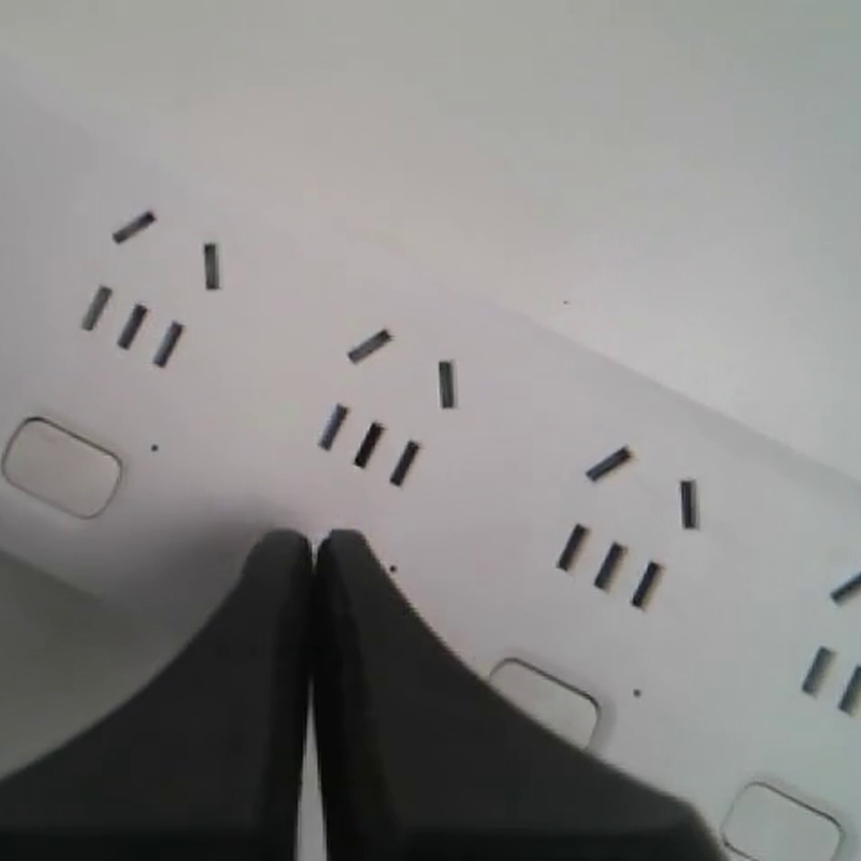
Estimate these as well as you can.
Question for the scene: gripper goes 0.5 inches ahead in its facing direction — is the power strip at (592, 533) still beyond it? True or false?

True.

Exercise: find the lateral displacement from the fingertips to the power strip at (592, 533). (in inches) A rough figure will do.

2 inches to the right.

